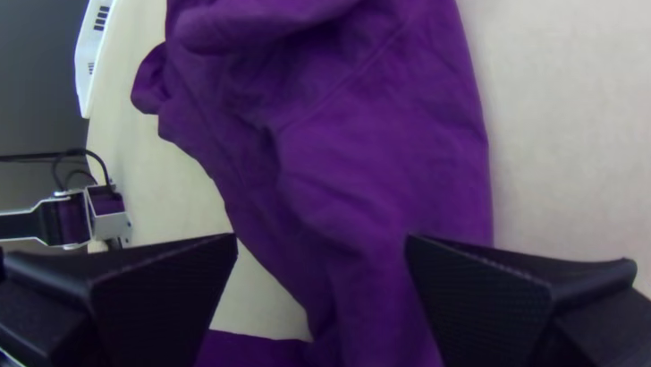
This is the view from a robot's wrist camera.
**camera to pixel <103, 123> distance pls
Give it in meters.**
0.442

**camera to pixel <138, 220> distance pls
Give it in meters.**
0.377

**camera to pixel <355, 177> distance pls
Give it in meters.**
0.126

